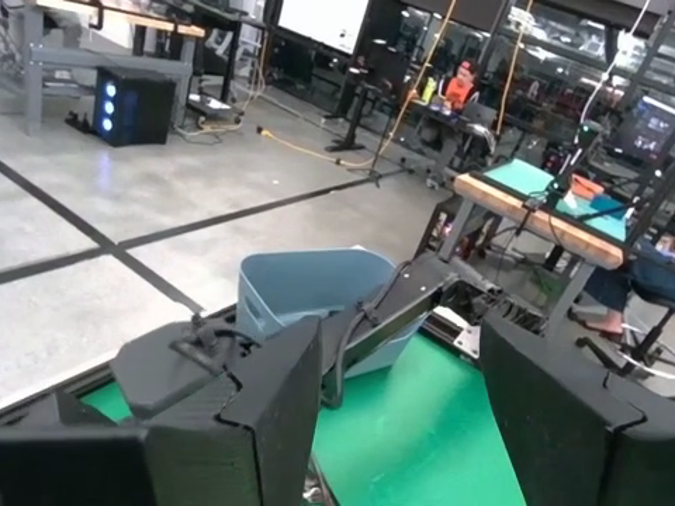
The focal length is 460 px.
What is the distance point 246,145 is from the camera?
3951 millimetres

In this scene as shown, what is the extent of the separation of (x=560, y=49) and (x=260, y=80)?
10.510ft

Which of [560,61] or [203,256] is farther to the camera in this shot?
[560,61]

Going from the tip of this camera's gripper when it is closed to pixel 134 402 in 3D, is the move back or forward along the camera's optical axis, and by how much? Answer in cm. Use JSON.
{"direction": "forward", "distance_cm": 16.2}

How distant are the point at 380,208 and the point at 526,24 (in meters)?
2.40

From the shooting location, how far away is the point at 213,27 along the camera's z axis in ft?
12.43

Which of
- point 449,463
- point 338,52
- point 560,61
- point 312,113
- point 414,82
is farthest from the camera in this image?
point 312,113

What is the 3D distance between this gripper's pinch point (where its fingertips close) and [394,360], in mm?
621

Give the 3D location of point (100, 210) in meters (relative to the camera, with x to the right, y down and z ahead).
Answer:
(-1.224, -0.221, 2.411)

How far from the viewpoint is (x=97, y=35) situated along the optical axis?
3391 millimetres

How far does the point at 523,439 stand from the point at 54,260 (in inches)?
87.96

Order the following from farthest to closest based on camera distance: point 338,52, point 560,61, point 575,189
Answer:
1. point 338,52
2. point 560,61
3. point 575,189

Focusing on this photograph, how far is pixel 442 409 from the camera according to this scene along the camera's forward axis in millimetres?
663

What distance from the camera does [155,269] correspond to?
6.928ft

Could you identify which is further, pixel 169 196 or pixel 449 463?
pixel 169 196

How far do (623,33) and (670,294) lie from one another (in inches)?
124.47

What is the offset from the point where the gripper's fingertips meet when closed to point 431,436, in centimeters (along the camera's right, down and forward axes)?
(11.2, 23.1, 50.3)

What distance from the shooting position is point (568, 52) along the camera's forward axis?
13.459 ft

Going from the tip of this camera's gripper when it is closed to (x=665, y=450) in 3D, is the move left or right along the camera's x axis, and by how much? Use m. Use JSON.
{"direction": "right", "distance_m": 0.021}

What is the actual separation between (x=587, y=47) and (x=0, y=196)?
4676 mm

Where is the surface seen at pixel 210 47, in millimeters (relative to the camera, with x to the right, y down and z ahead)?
(-1174, -1908, 4278)

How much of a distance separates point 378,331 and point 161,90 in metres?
3.27

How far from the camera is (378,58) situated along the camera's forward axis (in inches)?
149.38

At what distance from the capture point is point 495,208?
1.93 meters

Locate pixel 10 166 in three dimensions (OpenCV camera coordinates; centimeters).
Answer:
(-175.3, -46.4, 251.7)

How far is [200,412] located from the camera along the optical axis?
6.3 cm

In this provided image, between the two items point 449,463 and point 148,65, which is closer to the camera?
point 449,463
